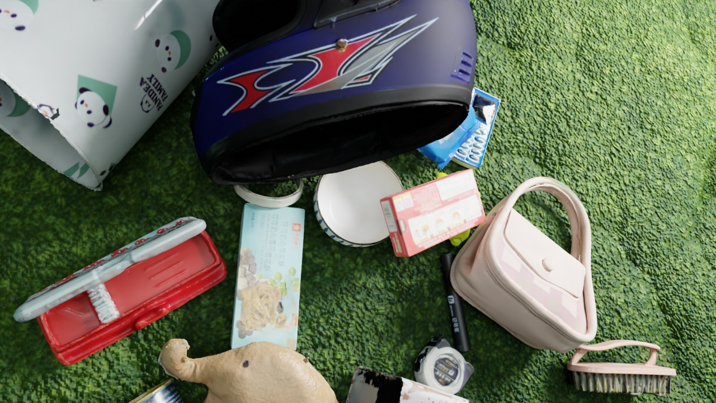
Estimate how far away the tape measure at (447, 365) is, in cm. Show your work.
Edges: (420, 352), (464, 386)
Real span ≈ 7.2 cm
Apparent span = √((464 − 420)² + (386 − 352)²) = 56 px
Focal length ≈ 510 px
Distance from the camera = focal length × real span / apparent span = 510 × 7.2 / 56 = 65.6 cm
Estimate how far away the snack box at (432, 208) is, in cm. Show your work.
Edges: (387, 229), (480, 197)
Real span ≈ 12.5 cm
Apparent span = √((480 − 387)² + (229 − 197)²) = 98 px
Distance from the camera = focal length × real span / apparent span = 510 × 12.5 / 98 = 65.1 cm
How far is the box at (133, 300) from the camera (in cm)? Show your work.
Edges: (16, 319), (204, 221)
Real span ≈ 23.0 cm
Apparent span = √((204 − 16)² + (319 − 221)²) = 212 px
Distance from the camera = focal length × real span / apparent span = 510 × 23.0 / 212 = 55.3 cm
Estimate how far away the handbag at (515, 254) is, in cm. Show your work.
Edges: (535, 177), (535, 348)
Real span ≈ 23.8 cm
Apparent span = 348 − 177 = 171 px
Distance from the camera = focal length × real span / apparent span = 510 × 23.8 / 171 = 71.0 cm
